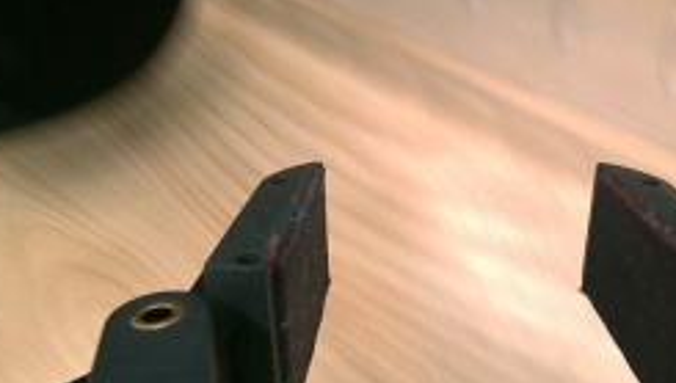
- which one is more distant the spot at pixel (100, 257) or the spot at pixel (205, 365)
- The spot at pixel (100, 257).
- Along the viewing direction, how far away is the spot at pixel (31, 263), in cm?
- 23.2 centimetres.
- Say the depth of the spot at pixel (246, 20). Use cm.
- 28.7 centimetres.
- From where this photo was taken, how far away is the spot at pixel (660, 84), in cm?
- 19.6 centimetres.
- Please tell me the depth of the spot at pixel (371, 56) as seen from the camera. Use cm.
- 25.6 centimetres.
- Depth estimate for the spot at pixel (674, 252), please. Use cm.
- 7.5 centimetres.
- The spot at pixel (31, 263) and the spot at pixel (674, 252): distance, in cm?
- 22.2 centimetres.
